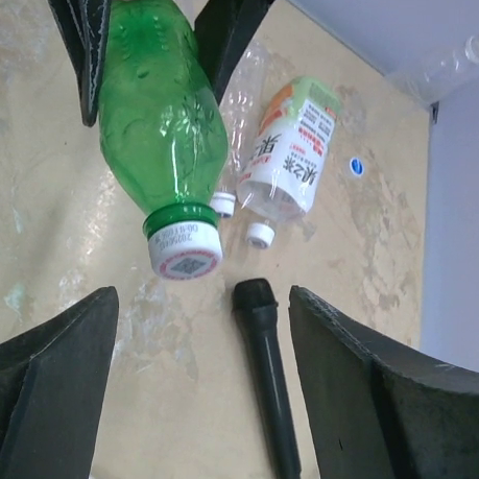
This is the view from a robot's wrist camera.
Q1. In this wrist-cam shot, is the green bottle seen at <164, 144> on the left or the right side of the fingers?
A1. From what I can see, left.

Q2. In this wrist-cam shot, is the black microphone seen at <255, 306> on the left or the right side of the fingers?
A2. From what I can see, right.

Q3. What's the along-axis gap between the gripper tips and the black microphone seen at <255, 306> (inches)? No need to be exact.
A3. Roughly 6 inches.

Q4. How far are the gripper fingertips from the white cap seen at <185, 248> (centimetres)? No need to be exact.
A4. 2 centimetres from the fingertips.

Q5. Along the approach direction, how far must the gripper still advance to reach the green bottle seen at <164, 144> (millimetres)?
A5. Something like 62 millimetres.

